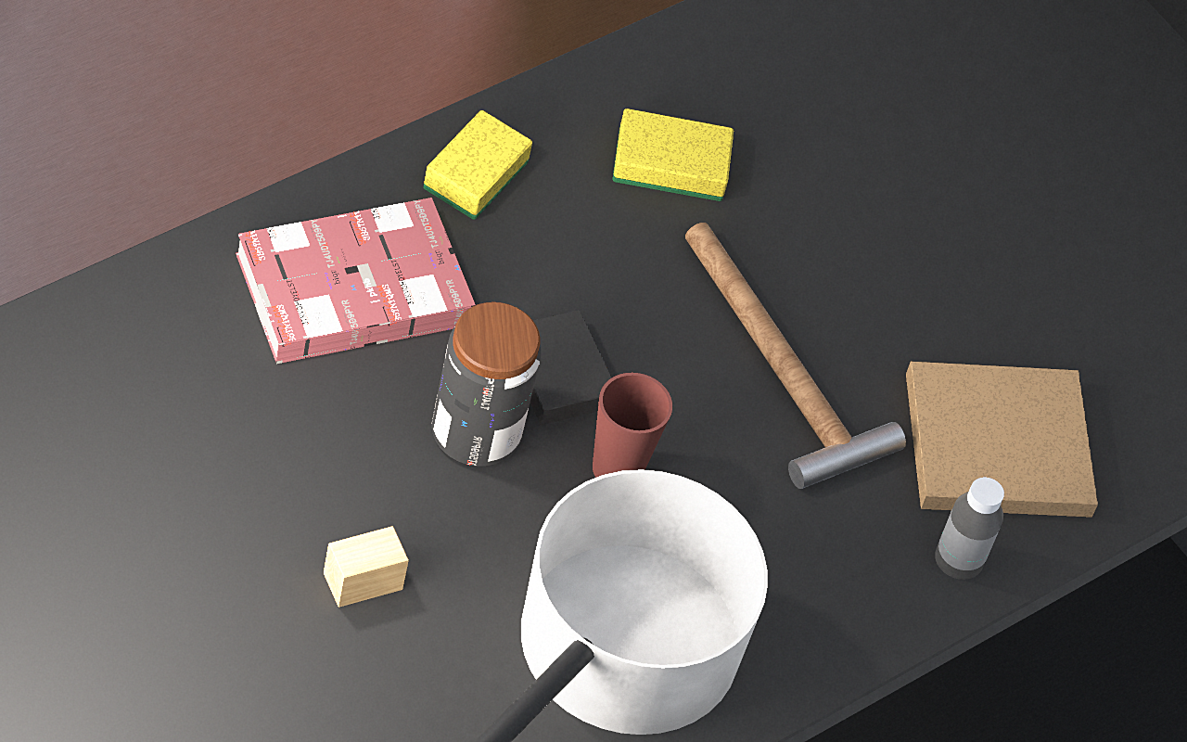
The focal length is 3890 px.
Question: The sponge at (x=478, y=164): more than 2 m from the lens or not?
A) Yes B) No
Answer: A

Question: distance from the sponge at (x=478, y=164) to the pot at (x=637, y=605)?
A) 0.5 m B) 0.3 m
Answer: A

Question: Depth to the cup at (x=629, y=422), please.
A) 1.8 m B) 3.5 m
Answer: B

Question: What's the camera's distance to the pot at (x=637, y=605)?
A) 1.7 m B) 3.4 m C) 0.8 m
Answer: B

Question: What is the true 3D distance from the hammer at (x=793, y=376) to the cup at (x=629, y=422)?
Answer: 0.2 m.

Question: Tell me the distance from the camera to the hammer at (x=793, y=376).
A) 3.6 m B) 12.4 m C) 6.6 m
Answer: A

